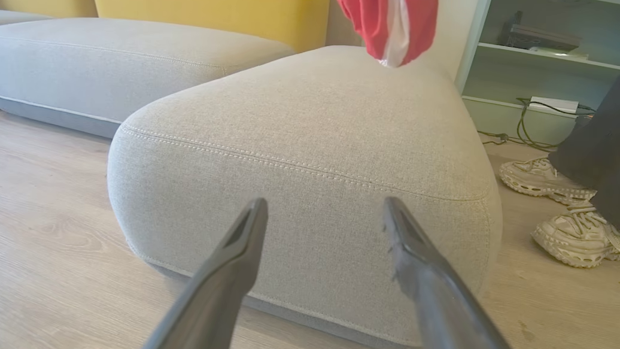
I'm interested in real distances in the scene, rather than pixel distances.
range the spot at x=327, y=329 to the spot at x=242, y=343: 146 mm
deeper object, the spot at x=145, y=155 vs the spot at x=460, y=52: The spot at x=460, y=52
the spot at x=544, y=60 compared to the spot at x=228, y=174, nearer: The spot at x=228, y=174
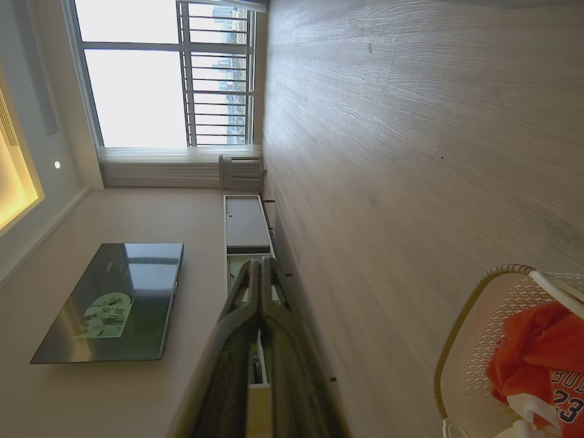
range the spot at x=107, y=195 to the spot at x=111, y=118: 1125 mm
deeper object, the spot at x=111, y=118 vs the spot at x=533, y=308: The spot at x=111, y=118
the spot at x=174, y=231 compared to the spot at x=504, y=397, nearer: The spot at x=504, y=397
